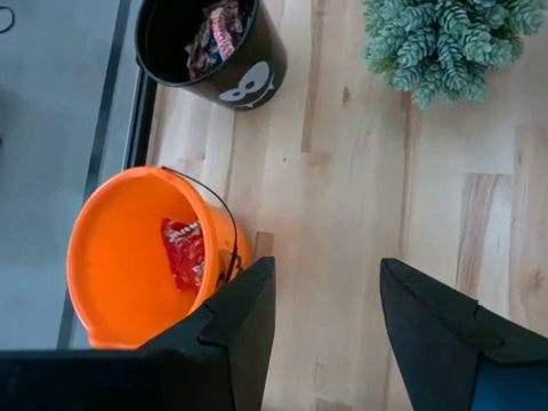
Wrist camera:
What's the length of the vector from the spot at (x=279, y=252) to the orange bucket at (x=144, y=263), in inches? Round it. 6in
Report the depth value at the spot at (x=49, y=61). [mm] 2016mm
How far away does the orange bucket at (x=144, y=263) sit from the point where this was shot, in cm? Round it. 42cm
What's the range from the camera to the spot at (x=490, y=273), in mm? 334mm
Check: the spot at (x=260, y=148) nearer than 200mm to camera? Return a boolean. False
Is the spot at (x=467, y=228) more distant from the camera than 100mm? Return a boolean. True
